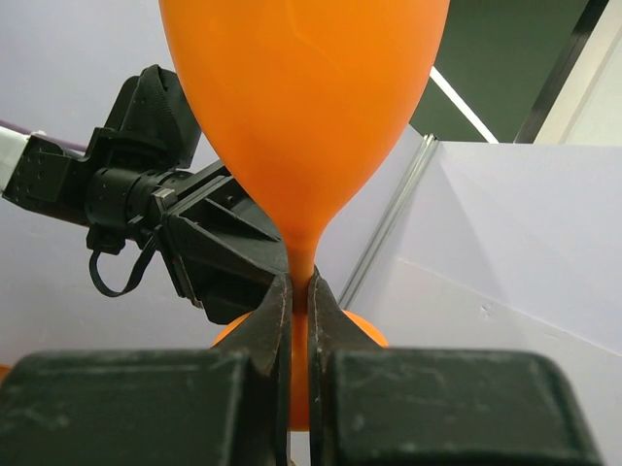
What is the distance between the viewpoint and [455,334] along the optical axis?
0.758 meters

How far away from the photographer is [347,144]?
0.107 meters

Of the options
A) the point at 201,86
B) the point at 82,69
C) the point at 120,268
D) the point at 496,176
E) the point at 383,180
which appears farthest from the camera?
the point at 383,180

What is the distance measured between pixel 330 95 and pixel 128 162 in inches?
9.43

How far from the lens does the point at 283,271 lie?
0.583 feet

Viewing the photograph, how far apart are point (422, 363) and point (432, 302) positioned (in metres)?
0.852

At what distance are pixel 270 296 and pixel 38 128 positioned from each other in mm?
750

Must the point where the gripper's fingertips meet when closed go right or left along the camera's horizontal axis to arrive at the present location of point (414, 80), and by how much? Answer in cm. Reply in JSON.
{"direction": "right", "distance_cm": 3.2}

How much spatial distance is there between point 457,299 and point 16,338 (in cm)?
86.8

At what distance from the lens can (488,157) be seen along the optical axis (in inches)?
34.66

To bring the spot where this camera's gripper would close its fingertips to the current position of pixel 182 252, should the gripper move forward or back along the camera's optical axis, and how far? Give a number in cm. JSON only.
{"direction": "forward", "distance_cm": 5.0}

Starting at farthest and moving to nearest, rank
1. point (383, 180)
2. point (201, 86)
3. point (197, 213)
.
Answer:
1. point (383, 180)
2. point (197, 213)
3. point (201, 86)

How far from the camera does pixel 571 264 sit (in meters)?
0.645

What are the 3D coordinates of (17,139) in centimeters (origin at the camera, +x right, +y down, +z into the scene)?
(-24.3, -8.3, 31.9)

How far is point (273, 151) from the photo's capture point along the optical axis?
108mm

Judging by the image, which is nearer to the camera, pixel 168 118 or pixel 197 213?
pixel 197 213

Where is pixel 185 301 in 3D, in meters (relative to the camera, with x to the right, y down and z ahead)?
(-0.269, 0.143, 0.850)

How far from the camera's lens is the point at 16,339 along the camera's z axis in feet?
2.346

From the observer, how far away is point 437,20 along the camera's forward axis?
9.8 cm

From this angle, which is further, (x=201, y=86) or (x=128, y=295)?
(x=128, y=295)

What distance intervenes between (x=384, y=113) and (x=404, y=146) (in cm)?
98.6

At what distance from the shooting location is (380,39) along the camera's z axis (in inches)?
3.60

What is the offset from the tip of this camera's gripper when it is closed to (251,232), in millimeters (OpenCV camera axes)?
(-26, -20, 49)

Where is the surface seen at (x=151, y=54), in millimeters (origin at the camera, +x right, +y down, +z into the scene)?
(-296, -350, 724)

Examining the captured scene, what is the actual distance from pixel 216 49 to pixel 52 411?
88 mm

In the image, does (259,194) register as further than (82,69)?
No

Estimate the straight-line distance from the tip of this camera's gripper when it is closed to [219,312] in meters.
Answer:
0.084
